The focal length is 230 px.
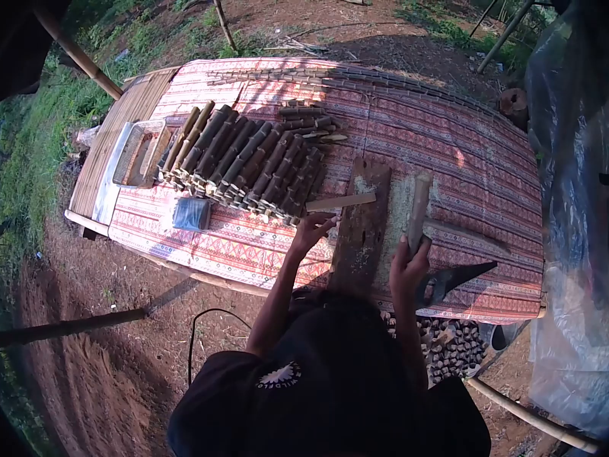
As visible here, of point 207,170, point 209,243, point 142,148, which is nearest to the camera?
point 207,170

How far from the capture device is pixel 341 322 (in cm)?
41.0

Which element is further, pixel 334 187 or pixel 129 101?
pixel 129 101

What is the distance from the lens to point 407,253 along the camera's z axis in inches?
15.81

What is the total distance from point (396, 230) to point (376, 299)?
21.6cm

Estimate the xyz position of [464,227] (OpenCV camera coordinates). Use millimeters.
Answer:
(542, -5, 658)

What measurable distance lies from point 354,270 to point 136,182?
919 millimetres

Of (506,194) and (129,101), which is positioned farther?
(129,101)

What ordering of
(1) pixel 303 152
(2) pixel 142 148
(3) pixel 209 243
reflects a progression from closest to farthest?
(1) pixel 303 152 < (3) pixel 209 243 < (2) pixel 142 148

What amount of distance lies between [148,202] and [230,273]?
1.483 feet

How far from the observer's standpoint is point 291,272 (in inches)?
20.45

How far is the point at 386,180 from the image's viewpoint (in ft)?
2.23

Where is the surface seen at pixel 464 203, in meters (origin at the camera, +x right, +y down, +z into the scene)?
(0.558, -0.090, 0.673)

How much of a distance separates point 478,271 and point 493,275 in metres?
0.08

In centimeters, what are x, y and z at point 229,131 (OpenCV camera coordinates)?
(-19.8, -25.4, 55.2)

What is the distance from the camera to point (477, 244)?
25.49 inches

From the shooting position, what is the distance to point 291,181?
0.62 metres

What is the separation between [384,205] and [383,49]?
2.53m

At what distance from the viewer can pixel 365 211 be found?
66.9 centimetres

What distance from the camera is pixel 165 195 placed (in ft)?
2.46

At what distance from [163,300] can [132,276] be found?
40.8cm

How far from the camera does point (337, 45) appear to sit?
2.00 meters

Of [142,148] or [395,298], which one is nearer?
[395,298]
